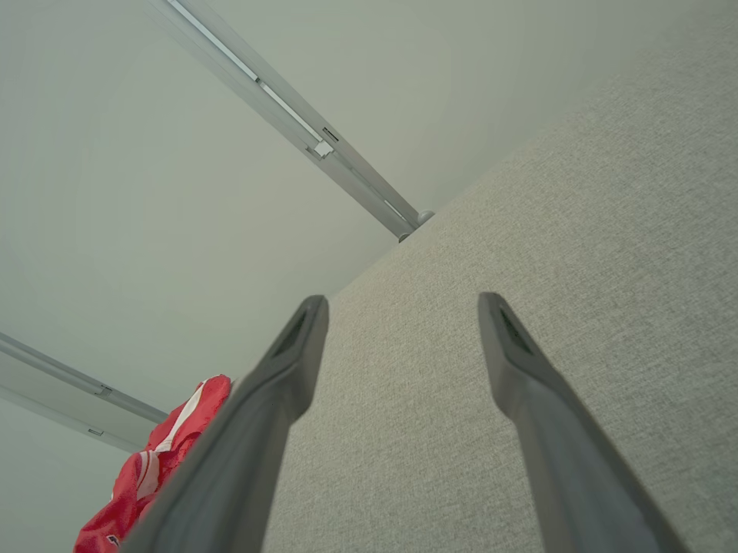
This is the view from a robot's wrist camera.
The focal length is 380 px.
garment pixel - (x=151, y=468)
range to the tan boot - Not in this picture
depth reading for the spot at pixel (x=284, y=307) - 37.7in
